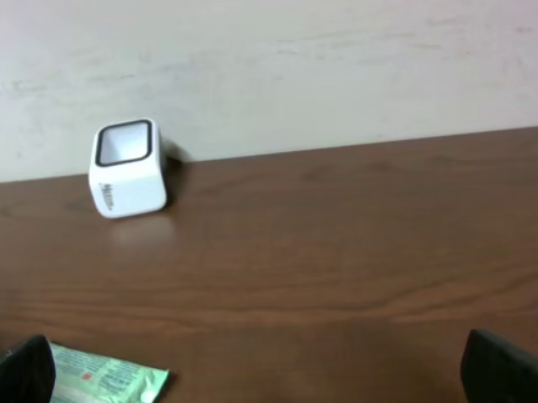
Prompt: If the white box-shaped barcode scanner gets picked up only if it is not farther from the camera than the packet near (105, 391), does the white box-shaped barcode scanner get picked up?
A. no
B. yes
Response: A

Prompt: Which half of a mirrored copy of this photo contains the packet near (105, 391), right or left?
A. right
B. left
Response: A

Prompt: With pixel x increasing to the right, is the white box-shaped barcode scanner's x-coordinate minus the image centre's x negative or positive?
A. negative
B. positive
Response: A

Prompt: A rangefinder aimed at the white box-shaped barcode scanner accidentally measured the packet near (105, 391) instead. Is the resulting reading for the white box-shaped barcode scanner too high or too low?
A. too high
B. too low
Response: B

